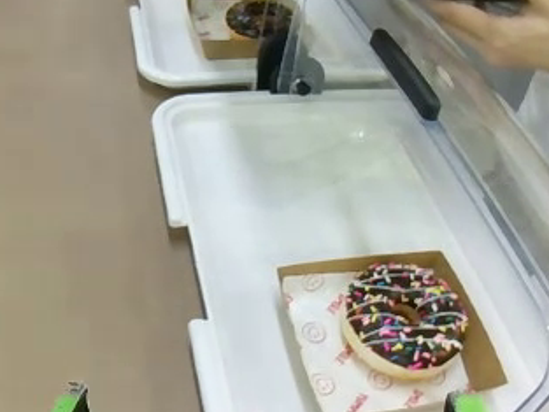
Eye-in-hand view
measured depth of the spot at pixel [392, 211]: 57.3 cm.
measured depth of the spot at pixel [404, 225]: 56.3 cm.
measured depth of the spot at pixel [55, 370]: 42.4 cm.
